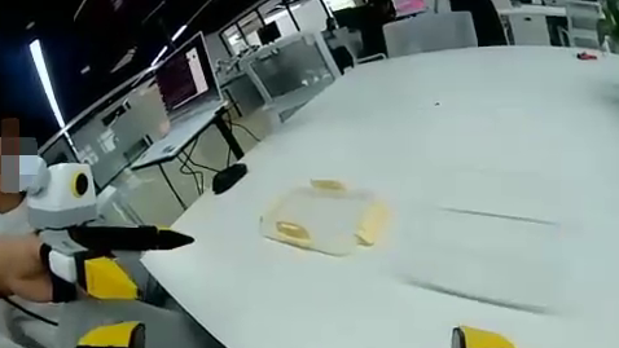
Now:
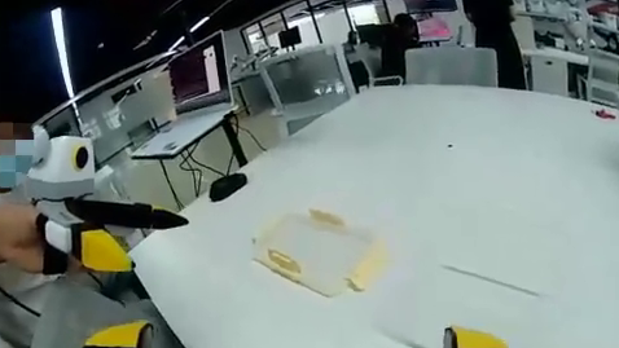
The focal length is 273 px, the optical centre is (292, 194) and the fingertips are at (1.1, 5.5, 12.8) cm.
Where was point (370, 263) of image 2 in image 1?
[375, 218]
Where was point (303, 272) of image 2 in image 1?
[312, 237]
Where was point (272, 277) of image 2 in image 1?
[282, 248]
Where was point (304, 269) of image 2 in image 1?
[313, 234]
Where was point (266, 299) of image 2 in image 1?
[279, 270]
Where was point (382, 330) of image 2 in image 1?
[397, 277]
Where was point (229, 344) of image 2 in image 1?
[247, 323]
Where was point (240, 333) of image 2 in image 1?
[258, 307]
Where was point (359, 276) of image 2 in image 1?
[366, 231]
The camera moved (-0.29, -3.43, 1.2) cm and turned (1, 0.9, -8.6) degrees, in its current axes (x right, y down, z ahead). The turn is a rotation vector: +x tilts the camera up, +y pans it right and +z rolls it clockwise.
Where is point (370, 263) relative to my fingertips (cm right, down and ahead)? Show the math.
Same point in image 1: (375, 218)
Lens distortion: too large to triangulate
Estimated depth ≈ 32.5 cm
Right of the camera ≈ 9.7 cm
Down from the camera ≈ 8.7 cm
Offset = (right, down, depth) - fingertips = (9.7, 8.7, 32.5) - (1.1, 5.5, 12.8) = (8.6, 3.2, 19.7) cm
Between the fingers? no
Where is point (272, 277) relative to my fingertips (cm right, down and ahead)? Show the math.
Same point in image 1: (282, 248)
Lens distortion: too large to triangulate
Estimated depth ≈ 36.1 cm
Right of the camera ≈ -2.7 cm
Down from the camera ≈ 11.4 cm
Offset = (right, down, depth) - fingertips = (-2.7, 11.4, 36.1) - (1.1, 5.5, 12.8) = (-3.8, 5.9, 23.3) cm
Between the fingers? no
